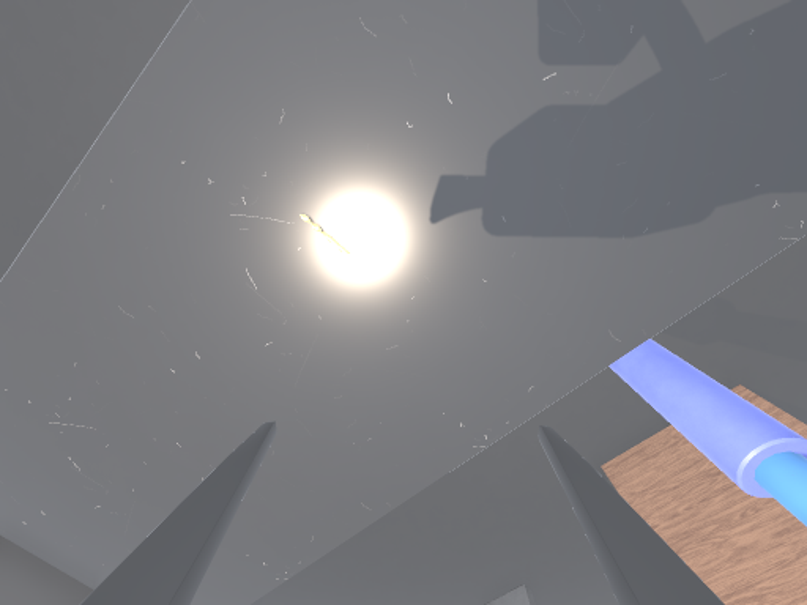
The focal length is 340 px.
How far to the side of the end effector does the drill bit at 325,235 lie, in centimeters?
left 8.3 centimeters
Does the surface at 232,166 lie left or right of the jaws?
left
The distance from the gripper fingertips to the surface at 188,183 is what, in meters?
about 0.342 meters
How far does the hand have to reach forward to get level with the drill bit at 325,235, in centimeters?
about 25.0 centimeters
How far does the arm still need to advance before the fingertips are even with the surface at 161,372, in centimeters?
about 25.4 centimeters
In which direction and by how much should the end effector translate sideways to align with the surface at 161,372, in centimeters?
left 29.2 centimeters
